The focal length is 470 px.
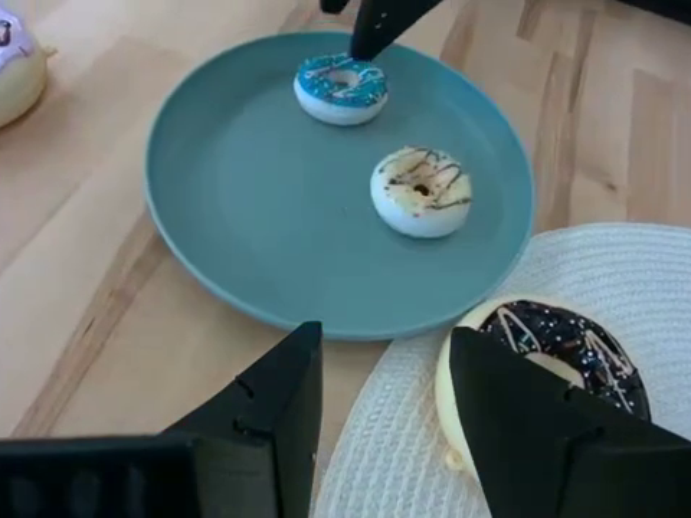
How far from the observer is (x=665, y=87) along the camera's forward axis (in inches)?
13.21

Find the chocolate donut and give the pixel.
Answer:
(550, 360)

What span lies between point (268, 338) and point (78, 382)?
78mm

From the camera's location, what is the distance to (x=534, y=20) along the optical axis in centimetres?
35.7

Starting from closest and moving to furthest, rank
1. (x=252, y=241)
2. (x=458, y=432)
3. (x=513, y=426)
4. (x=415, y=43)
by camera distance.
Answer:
(x=513, y=426)
(x=458, y=432)
(x=252, y=241)
(x=415, y=43)

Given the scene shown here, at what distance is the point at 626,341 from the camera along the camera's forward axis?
0.227 metres

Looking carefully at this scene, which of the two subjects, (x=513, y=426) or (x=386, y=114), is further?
(x=386, y=114)

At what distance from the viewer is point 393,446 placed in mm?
189

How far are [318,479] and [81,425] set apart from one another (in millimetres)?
95

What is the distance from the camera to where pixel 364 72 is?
0.866ft

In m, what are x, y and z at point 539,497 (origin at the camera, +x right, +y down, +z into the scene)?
(0.029, 0.036, 0.068)

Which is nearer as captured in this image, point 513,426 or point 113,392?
point 513,426

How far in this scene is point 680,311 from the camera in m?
0.240

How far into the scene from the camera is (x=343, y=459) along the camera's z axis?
0.184 meters

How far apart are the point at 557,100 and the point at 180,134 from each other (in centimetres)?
24.3

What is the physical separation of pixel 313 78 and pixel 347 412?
0.579 feet

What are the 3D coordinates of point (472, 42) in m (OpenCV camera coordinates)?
(0.091, -0.154, 0.332)

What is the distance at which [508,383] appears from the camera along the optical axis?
77 mm
